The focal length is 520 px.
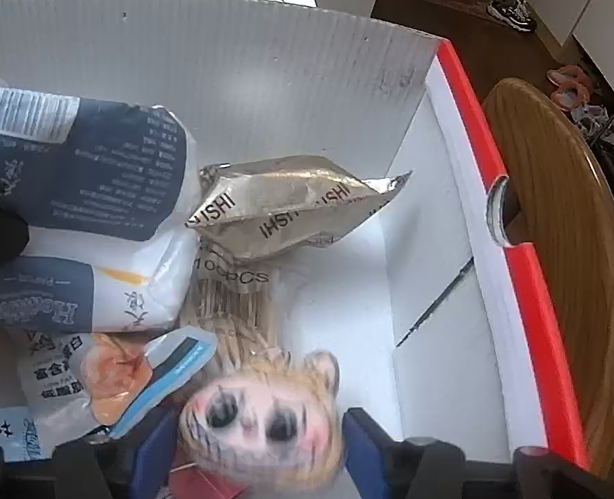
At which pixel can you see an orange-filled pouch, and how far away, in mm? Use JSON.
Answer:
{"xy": [117, 379], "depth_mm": 173}

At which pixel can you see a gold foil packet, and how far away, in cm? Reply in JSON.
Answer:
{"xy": [293, 209], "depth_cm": 20.0}

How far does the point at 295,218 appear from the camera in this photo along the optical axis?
204 millimetres

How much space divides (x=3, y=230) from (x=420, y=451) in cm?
13.5

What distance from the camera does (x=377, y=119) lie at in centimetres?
25.7

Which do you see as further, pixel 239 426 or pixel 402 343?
pixel 402 343

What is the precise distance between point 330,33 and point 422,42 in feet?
0.137

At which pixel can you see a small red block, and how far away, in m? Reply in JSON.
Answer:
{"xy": [206, 495], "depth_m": 0.169}

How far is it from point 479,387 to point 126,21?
204mm

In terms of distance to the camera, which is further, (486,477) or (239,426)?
(239,426)

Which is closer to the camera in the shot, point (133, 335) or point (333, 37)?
point (133, 335)

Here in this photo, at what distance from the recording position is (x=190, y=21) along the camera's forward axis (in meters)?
0.207

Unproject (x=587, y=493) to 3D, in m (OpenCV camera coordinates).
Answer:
(0.049, 0.040, 0.072)

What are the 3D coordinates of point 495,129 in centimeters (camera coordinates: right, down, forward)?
(16.7, -10.7, 42.9)

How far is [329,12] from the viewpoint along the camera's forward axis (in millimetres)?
209

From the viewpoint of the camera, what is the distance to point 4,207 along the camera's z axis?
0.144 m

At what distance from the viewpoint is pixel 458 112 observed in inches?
7.86

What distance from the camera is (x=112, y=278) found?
18.2 centimetres

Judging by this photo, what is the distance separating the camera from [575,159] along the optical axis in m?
0.338

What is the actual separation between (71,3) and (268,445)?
0.639 feet
